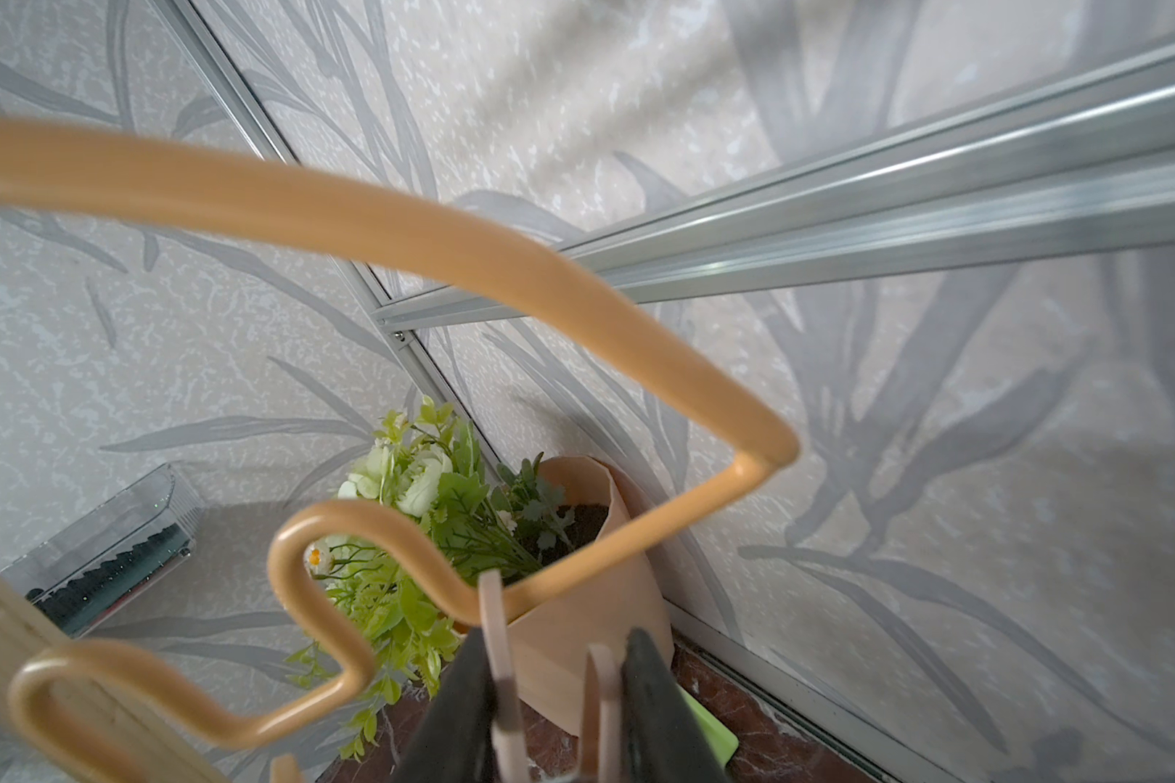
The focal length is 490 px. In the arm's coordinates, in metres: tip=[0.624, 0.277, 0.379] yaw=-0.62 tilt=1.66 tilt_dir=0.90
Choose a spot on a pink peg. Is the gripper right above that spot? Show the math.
Pink peg: pixel (498, 646)
Where the gripper would land: (557, 646)
Offset right in the image ≈ -0.004 m
Offset up in the image ≈ -0.009 m
Image right, in the arm's axes = (cos(yaw), sin(yaw)) = (cos(-0.62), sin(-0.62)) = (0.814, -0.581)
Image up, in the arm's axes = (-sin(yaw), cos(yaw)) = (0.581, 0.814)
Move = offset right × image right + offset up × image up = -0.004 × (0.814, -0.581) + (-0.009) × (0.581, 0.814) = (-0.008, -0.005) m
Target = tip + move = (0.624, 0.277) + (-0.008, -0.005) = (0.616, 0.272) m
Distance to move = √((-0.008)² + (-0.005)²) = 0.009 m
Lined up (within 0.02 m)? 0.009 < 0.02, so yes
